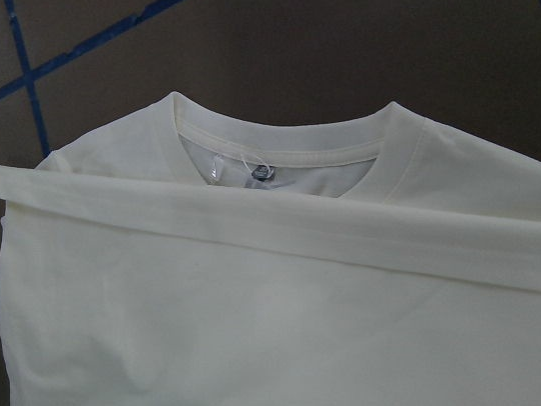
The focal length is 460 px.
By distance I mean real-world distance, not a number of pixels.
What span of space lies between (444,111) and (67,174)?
0.992ft

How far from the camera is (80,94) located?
389mm

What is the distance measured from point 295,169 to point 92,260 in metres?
0.20

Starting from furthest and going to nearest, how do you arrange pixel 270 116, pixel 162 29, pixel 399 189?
pixel 162 29 > pixel 270 116 > pixel 399 189

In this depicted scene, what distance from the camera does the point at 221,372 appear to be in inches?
13.84

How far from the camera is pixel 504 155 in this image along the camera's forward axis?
0.911 feet

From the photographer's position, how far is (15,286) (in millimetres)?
426

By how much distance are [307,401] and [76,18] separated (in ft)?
1.17

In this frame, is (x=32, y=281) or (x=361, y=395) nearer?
(x=361, y=395)

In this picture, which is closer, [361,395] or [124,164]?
[361,395]

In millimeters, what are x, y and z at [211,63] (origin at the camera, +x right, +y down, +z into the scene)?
(-44, -104, 346)

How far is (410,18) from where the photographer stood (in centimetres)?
29.6

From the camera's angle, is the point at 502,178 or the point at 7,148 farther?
the point at 7,148

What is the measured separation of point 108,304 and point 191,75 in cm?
20.2

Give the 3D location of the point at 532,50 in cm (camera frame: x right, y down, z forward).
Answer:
(15.1, -8.8, 27.3)

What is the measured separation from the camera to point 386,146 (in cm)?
30.4

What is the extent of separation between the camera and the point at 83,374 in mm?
396

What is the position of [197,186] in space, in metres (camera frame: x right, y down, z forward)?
(-0.056, -0.013, 0.351)

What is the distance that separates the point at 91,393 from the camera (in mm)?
392

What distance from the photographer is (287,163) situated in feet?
1.08

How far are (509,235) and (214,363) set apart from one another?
22.6 centimetres

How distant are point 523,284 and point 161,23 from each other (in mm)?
311

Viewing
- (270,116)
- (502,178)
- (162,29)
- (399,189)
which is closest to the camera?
(502,178)
